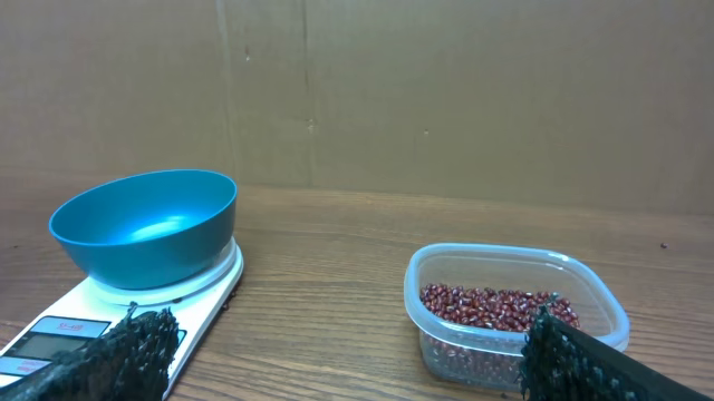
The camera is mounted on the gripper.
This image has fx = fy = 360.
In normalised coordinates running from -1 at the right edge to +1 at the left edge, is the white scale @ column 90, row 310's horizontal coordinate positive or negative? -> Positive
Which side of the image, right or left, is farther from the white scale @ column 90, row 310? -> Right
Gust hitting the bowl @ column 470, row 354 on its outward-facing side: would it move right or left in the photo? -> Left
